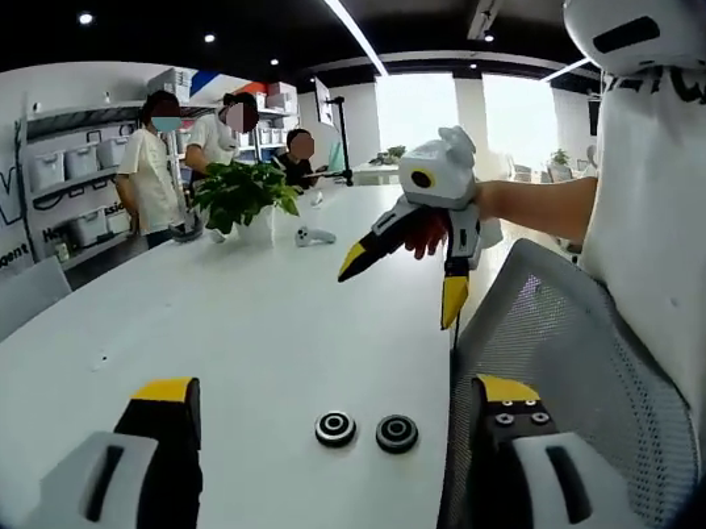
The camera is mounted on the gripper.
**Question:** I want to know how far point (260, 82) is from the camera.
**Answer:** 376.8 centimeters

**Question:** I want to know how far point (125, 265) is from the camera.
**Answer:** 85.0 centimeters

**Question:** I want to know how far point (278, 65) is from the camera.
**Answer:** 381.7 centimeters

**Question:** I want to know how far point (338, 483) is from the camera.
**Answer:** 20.8 centimeters

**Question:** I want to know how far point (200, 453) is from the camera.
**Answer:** 22.7 centimeters

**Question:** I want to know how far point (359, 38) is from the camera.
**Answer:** 278.0 centimeters

